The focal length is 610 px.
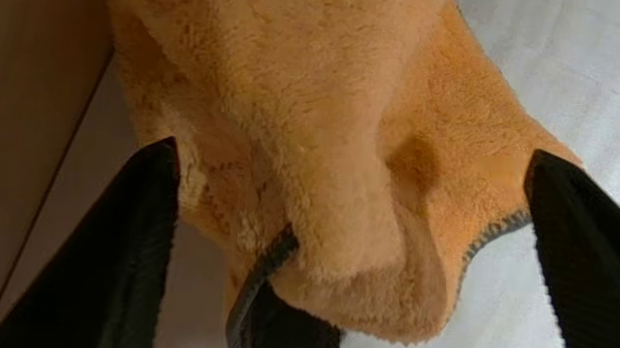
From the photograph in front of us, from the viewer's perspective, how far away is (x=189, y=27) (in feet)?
0.40

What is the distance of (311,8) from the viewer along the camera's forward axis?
0.395 feet

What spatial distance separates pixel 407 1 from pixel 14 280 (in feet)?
0.54

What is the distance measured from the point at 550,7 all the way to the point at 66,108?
6.52 inches

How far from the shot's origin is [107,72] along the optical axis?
0.21 m

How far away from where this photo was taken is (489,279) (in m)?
0.21

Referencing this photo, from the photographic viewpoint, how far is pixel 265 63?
118mm

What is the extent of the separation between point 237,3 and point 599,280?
8.1cm

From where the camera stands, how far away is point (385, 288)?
12.8 centimetres

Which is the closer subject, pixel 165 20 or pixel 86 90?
pixel 165 20

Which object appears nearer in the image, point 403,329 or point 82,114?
point 403,329

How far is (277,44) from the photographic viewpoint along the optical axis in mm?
119

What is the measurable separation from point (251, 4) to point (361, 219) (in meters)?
0.05

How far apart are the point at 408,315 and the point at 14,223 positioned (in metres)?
0.14

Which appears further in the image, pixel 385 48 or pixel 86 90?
pixel 86 90

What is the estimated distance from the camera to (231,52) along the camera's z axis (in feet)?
0.39

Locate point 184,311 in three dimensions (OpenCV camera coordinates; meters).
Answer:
(-0.043, 0.047, 0.208)

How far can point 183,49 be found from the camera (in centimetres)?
12.2

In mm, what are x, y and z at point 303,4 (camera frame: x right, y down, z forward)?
(-1, -33, 120)

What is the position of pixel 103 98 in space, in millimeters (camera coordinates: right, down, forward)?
(-69, -25, 204)

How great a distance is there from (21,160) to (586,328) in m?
0.16
